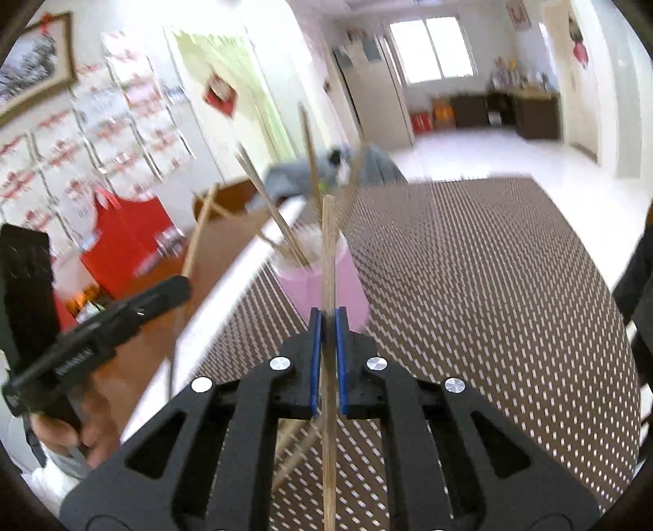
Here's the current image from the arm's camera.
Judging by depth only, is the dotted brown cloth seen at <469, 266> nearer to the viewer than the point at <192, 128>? Yes
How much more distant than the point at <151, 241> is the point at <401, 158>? Approx. 2.29 metres
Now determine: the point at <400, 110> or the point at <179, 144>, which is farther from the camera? The point at <400, 110>
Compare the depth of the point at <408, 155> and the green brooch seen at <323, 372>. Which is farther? Not found
